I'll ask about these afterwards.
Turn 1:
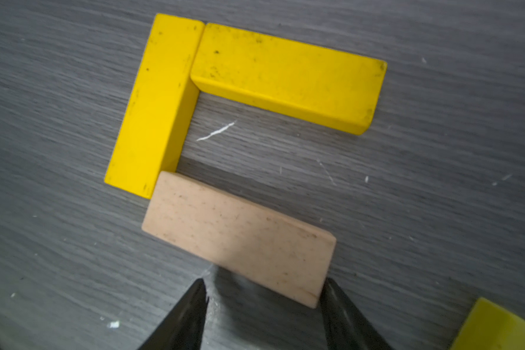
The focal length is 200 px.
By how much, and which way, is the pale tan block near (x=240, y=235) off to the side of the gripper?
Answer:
Probably 0.5in to the left.
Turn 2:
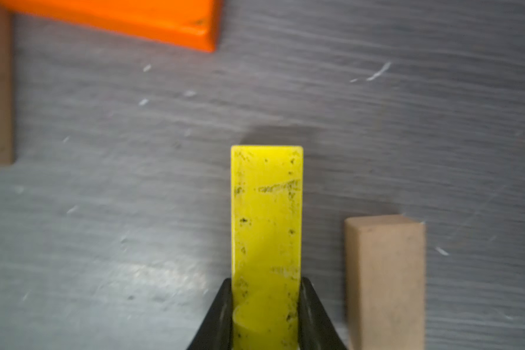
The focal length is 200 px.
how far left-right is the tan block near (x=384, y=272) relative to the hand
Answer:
2.0in to the right, roughly.
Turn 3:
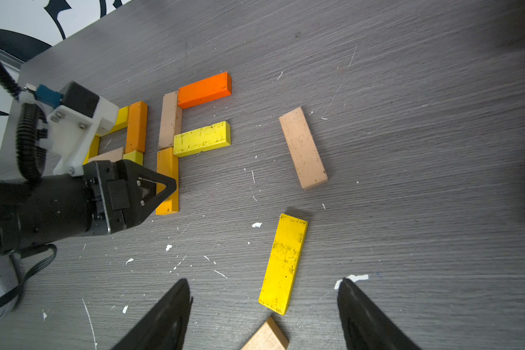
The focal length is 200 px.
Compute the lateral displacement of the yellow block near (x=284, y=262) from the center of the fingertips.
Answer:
Maybe 0.6in to the right.
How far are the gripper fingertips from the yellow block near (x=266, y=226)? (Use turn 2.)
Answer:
It measures 1.5in.
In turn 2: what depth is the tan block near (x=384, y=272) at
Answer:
I'd say 3.4in.
